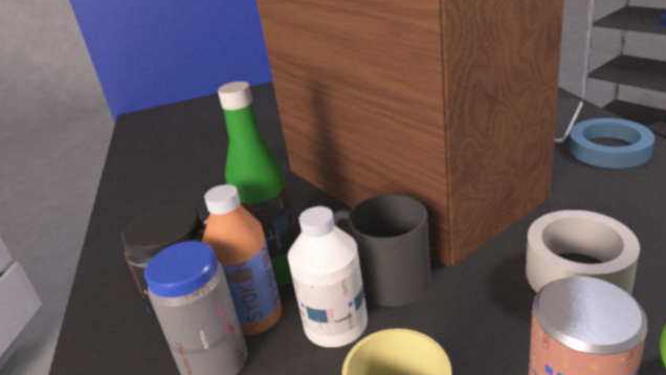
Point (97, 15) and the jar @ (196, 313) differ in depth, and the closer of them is the jar @ (196, 313).
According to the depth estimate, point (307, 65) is 66.2 centimetres from the camera.
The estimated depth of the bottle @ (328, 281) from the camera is 48.0 centimetres.
